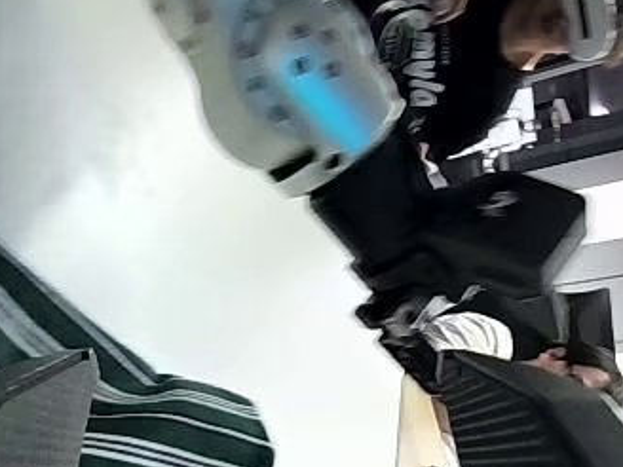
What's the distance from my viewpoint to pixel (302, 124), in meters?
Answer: About 0.224 m
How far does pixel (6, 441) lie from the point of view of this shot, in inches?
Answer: About 2.6 in
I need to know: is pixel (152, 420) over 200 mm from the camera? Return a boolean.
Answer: True
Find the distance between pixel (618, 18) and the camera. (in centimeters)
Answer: About 116.2 cm
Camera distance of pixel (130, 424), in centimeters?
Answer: About 26.0 cm
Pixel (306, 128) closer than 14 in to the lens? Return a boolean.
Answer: True
